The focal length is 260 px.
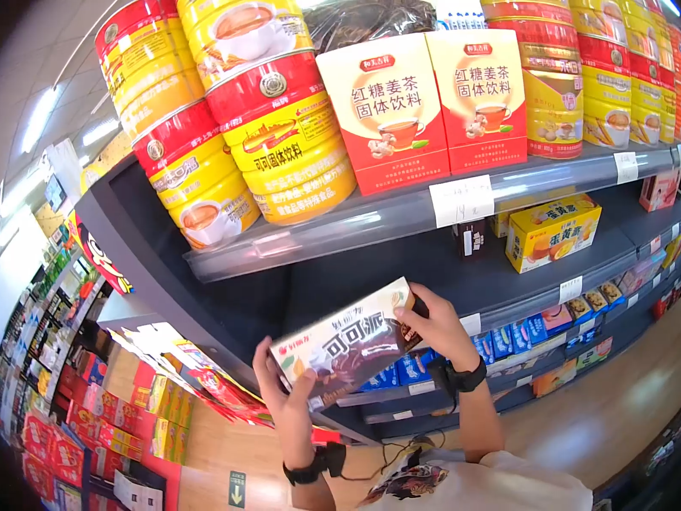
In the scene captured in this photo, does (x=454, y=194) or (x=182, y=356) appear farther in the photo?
(x=182, y=356)

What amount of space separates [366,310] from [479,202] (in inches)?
8.22

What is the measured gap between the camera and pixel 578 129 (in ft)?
0.62

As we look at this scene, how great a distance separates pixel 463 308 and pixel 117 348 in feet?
10.81

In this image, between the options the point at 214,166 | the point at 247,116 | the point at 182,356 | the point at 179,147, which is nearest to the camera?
the point at 247,116

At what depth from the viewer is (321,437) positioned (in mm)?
1005

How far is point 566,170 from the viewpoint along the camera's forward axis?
0.732ft

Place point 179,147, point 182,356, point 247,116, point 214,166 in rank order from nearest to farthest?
point 247,116, point 179,147, point 214,166, point 182,356

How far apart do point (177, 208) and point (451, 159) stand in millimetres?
321

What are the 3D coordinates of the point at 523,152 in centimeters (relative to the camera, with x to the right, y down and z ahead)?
(20.7, -11.7, 22.7)

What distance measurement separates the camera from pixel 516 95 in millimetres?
186

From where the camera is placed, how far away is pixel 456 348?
1.064 ft

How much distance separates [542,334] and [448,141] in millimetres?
612

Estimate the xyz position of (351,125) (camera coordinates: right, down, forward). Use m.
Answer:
(0.010, -0.122, 0.225)

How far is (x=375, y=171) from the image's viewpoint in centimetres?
25.8

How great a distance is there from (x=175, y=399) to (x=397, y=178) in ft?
7.06

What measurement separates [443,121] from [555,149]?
0.508ft

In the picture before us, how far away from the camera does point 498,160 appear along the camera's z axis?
0.24 meters

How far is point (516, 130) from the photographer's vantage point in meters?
0.21

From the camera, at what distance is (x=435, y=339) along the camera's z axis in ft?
1.11

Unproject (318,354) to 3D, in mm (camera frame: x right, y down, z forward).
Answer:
(-30, 130, 326)

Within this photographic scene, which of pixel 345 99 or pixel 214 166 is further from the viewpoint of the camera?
pixel 214 166

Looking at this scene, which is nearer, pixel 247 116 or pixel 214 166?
pixel 247 116
